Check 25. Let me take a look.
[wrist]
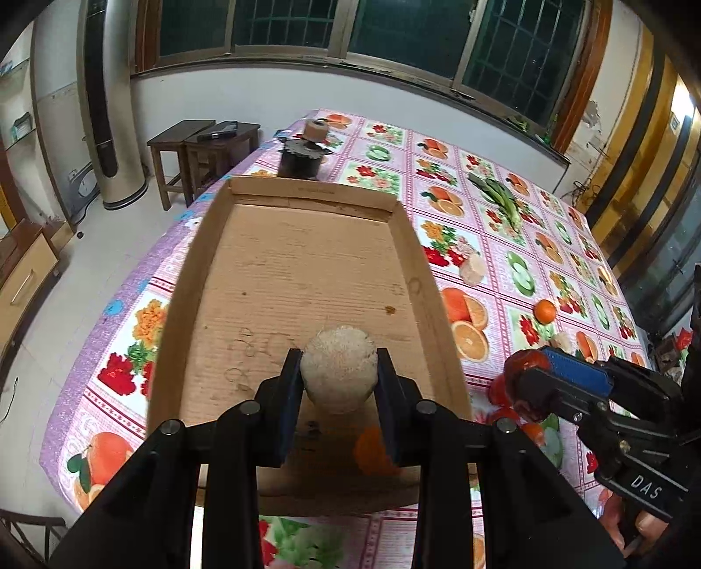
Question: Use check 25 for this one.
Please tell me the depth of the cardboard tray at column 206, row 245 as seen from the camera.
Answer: 9.0 inches

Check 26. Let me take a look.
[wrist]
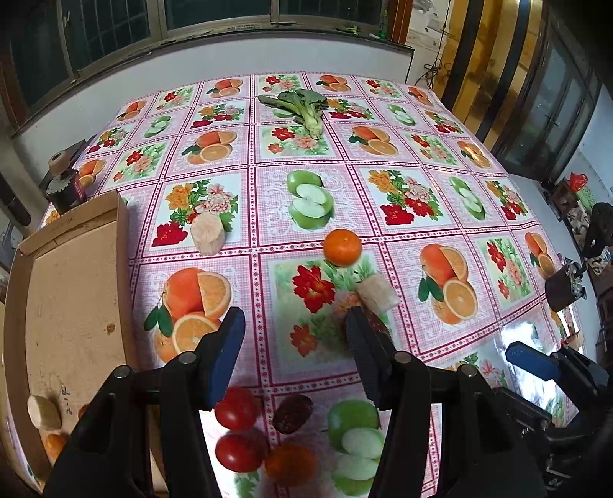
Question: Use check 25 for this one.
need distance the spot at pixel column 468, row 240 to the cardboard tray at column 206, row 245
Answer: 13.2 inches

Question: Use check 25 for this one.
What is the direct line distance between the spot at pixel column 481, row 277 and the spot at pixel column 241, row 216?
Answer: 11.3 inches

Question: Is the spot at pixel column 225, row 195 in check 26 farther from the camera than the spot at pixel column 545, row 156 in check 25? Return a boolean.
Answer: False

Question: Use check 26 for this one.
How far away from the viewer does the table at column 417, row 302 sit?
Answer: 7.6 inches

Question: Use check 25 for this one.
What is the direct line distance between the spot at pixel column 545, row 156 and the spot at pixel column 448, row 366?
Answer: 62.0 inches

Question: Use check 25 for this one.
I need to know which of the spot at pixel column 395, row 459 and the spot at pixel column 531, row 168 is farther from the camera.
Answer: The spot at pixel column 531, row 168

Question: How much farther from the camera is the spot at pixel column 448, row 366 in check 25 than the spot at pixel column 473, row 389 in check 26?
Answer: 5.6 inches

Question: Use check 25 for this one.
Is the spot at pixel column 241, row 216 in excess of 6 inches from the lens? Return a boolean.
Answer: True

